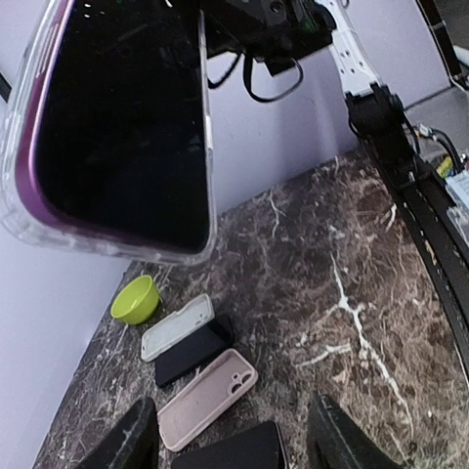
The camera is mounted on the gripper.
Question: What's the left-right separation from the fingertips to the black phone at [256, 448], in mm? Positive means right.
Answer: 29

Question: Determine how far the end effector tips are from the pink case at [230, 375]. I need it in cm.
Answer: 34.1

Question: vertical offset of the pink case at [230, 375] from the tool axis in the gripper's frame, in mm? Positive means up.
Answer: -244

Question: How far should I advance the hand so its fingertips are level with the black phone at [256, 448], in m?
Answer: 0.121

